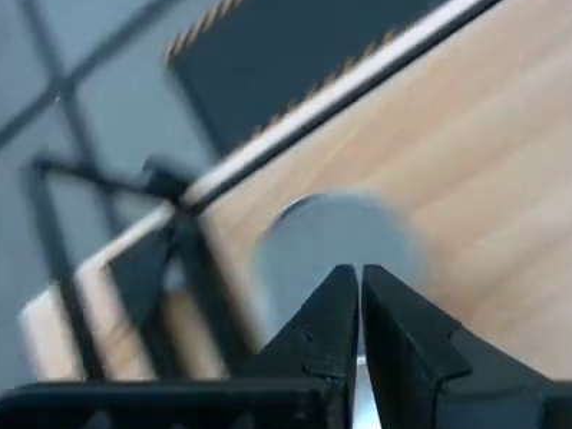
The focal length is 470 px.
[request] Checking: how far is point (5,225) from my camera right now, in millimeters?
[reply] 1588 mm
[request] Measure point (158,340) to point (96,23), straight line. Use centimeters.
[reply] 152.9 cm
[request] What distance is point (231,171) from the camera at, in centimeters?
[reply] 35.9 cm
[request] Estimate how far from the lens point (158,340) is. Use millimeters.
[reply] 350 mm
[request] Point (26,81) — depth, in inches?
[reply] 65.0 in
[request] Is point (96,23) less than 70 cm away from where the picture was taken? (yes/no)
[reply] No
